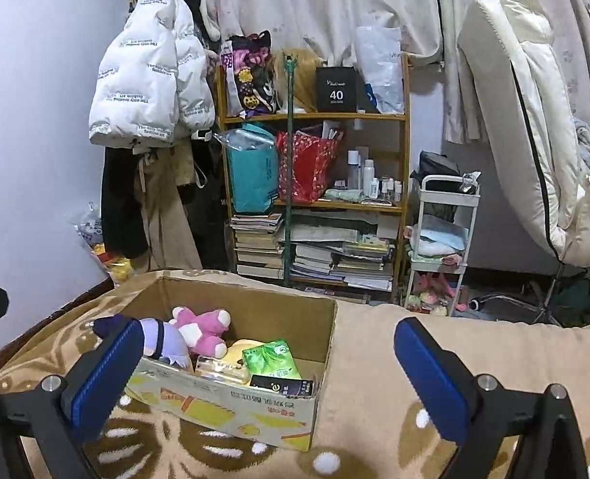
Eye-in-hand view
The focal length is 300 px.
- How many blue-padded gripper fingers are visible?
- Two fingers
- how far away is the point at (296, 267) from the camera in this shot
- 1194 millimetres
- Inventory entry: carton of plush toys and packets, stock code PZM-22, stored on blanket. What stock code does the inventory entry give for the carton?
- PZM-22
- Guess how far the pink plush at (201, 323) is from the lens.
- 352 millimetres
- Which has the larger distance to the camera, the open cardboard box at (251, 415) or the point at (373, 102)?
- the point at (373, 102)
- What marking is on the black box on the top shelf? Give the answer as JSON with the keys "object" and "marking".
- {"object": "black box on the top shelf", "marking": "the number 40 in white"}
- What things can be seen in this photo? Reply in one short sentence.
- There is an open box with plush toys and packets, a blanket, shelves with bags, bottles and books, a small white cart, and hanging coats.
- How far into the scene is the point at (273, 359), counting from the camera?
- 313 millimetres
